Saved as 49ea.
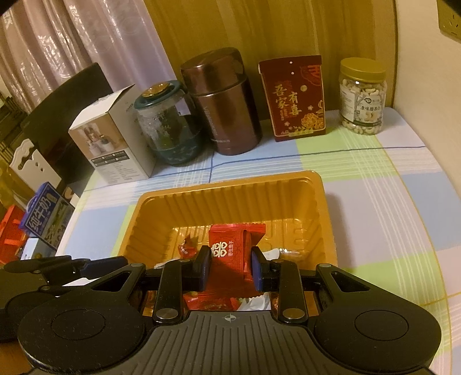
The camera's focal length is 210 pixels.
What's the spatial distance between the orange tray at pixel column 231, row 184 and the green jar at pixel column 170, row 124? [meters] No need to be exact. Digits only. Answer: 0.18
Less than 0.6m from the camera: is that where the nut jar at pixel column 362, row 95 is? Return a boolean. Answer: True
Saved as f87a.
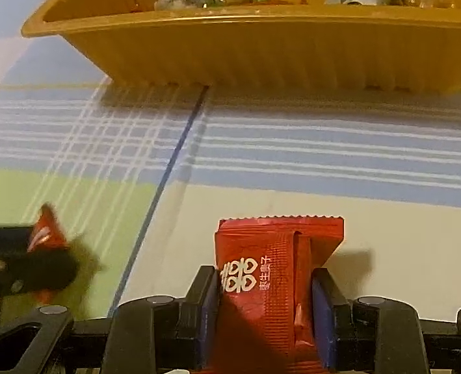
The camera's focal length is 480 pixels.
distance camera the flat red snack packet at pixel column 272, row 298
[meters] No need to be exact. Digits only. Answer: 0.13
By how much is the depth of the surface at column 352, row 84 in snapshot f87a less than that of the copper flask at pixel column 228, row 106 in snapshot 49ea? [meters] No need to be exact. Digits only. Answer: 0.10
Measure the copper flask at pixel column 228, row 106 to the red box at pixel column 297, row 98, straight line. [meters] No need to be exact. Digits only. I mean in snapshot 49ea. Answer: 0.12
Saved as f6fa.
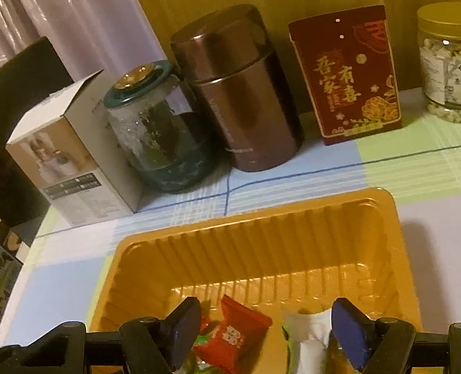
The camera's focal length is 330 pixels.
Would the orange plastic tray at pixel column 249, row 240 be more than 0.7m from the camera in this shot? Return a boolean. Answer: False
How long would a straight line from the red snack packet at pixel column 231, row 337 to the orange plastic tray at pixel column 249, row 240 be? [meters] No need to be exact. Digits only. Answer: 0.09
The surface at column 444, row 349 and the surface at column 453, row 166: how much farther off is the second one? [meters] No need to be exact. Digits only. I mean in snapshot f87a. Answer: 0.12
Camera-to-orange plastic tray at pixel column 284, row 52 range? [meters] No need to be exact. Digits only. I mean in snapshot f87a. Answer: 0.23
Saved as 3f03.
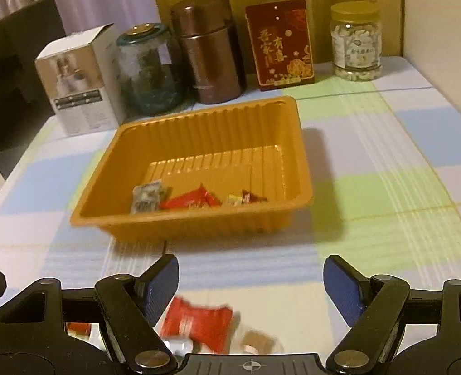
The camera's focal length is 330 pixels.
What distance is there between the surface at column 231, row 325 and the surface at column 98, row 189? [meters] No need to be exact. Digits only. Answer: 0.24
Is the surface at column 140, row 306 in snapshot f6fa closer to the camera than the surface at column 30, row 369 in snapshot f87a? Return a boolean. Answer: False
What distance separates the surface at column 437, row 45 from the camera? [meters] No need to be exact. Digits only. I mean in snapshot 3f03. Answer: 0.49
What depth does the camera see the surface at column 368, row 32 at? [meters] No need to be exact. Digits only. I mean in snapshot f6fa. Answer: 0.32
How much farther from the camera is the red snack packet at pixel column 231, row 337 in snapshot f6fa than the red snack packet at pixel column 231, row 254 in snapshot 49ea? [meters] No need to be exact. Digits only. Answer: 0.12
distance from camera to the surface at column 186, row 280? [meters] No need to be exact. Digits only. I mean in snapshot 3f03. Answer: 0.35
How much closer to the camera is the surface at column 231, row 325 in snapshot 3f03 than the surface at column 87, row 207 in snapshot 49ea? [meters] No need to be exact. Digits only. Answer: 0.16
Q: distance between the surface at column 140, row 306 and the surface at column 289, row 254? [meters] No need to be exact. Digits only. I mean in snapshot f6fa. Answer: 0.16
